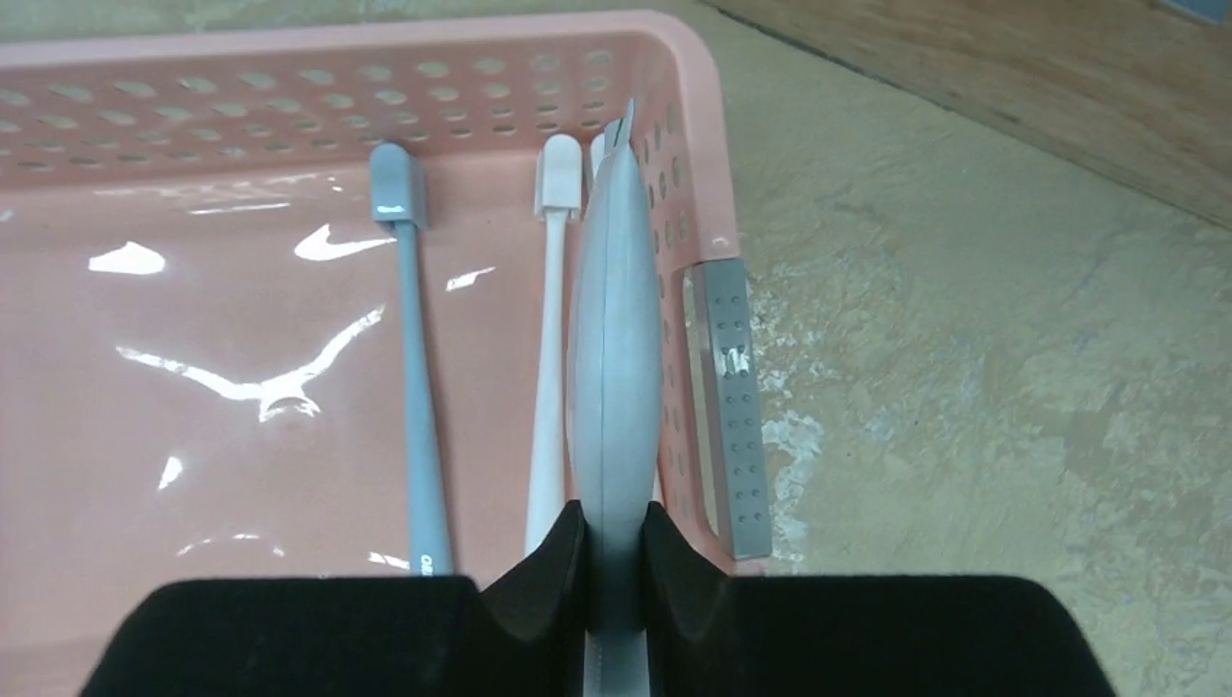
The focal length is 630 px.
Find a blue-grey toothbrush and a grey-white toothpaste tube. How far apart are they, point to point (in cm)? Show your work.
Blue-grey toothbrush: pixel (414, 378), depth ~ 22.7 cm
Grey-white toothpaste tube: pixel (619, 336), depth ~ 12.8 cm
Difference in the image plane ~ 7.6 cm
Depth difference = 22.7 - 12.8 = 9.9 cm
Straight-line distance = sqrt(difference in the image plane**2 + depth difference**2) = sqrt(7.6**2 + 9.9**2) = 12.5 cm
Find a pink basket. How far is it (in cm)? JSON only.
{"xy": [173, 103], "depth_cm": 16.8}
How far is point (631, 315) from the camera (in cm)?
12.8
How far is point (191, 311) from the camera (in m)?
0.225
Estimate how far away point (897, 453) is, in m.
0.257
